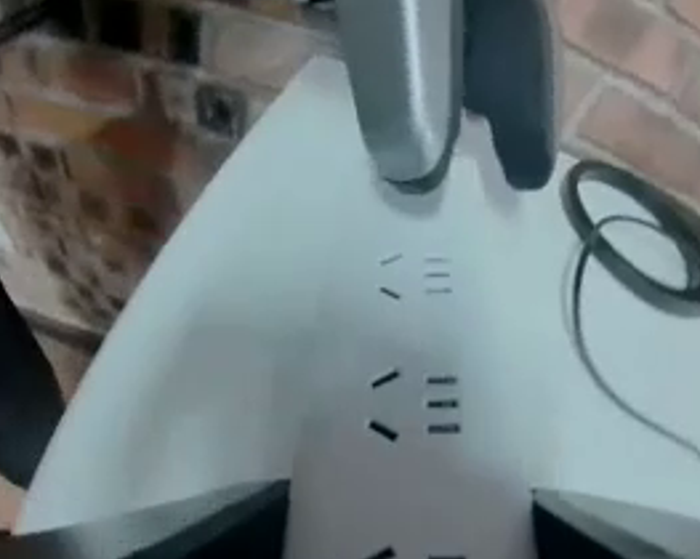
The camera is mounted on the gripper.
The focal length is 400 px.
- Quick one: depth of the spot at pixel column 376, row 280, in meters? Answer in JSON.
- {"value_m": 0.129}
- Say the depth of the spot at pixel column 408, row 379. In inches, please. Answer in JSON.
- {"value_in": 4.3}
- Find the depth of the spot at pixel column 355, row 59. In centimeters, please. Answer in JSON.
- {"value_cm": 11.3}
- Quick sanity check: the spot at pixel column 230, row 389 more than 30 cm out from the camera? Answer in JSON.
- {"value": false}
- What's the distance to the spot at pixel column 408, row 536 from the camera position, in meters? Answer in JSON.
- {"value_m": 0.088}
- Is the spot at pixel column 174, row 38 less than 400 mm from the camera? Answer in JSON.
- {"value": true}
